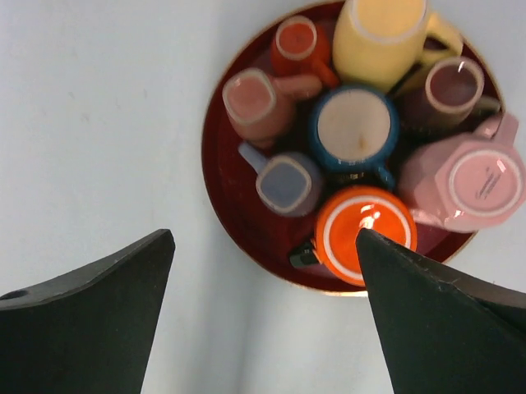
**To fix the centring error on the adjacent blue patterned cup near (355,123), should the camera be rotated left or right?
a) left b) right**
b

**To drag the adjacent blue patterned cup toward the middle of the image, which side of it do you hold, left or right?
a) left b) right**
a

